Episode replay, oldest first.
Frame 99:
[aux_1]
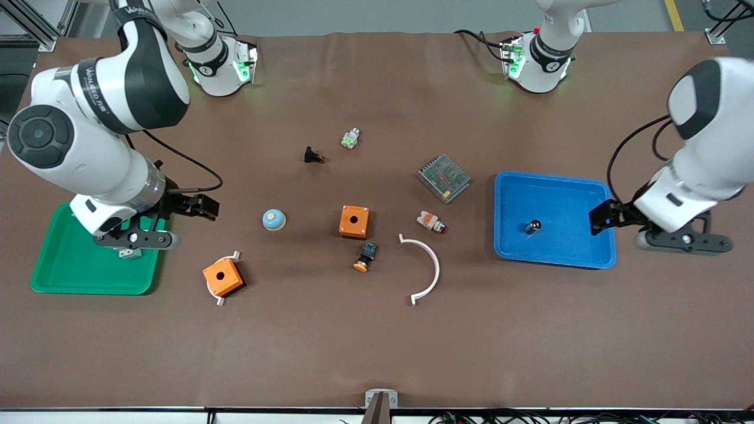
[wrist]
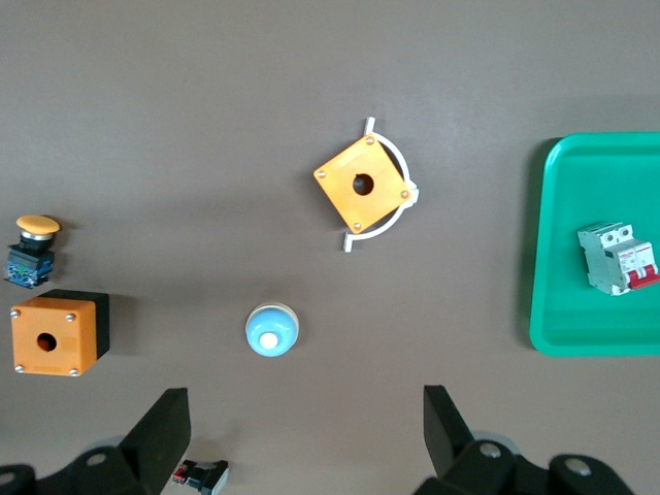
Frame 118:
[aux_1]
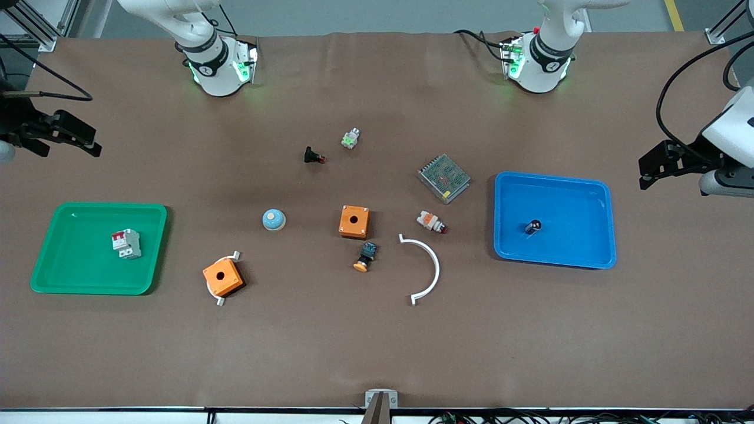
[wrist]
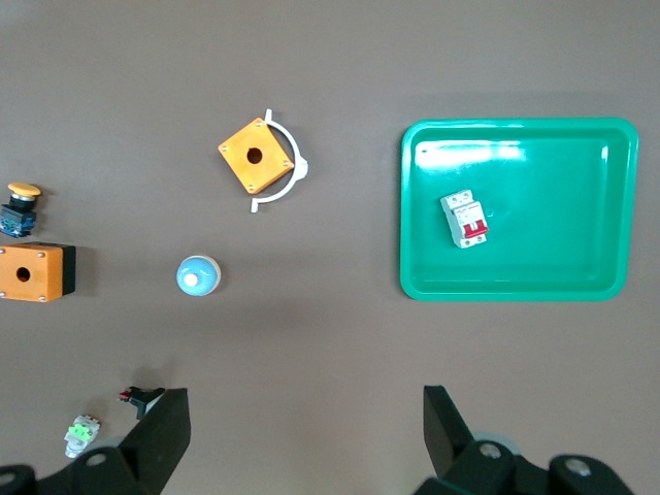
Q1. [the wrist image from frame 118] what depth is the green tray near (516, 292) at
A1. About 23.2 in from the camera.

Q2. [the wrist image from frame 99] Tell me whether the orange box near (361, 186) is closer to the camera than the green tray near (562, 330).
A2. Yep

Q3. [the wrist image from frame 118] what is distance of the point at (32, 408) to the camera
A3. About 26.6 in.

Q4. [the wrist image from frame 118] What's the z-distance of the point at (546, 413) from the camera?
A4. That's 25.3 in.

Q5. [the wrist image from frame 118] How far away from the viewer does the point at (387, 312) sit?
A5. The depth is 24.7 in.

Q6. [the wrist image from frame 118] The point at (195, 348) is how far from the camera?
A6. Looks like 25.5 in.

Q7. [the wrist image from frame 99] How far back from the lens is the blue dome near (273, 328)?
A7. Roughly 18.2 in.

